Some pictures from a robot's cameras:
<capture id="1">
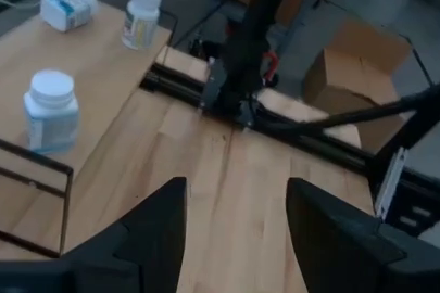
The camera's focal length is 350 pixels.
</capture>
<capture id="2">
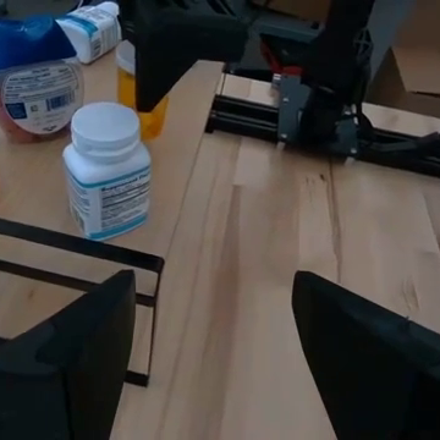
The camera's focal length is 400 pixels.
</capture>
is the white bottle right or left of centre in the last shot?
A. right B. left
B
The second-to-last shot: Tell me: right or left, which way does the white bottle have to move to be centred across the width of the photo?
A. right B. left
A
